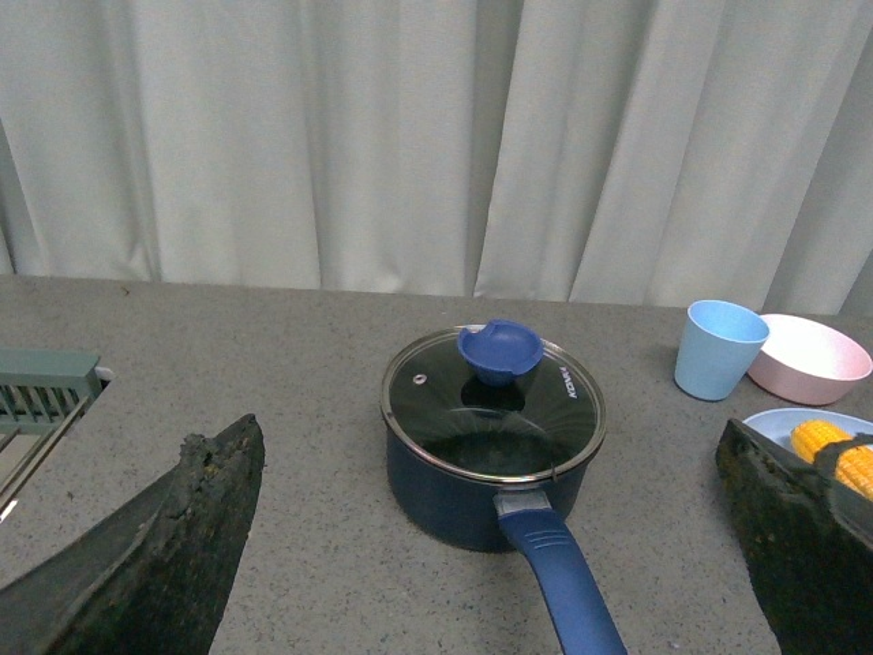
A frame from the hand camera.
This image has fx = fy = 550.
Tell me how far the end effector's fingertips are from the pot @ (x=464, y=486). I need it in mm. Approximately 257 mm
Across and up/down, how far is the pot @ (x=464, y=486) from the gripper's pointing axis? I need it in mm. 8 mm to the right / 189 mm down
